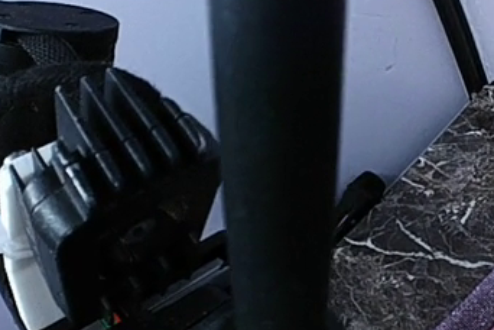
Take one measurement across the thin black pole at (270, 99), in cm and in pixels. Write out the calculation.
True size ≈ 1.0 cm
Edge pixels: (217, 99), (340, 99)
Size in the image = 340 − 217 = 123 px
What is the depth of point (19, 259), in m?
0.11
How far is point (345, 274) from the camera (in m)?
0.58
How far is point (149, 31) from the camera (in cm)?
49.9
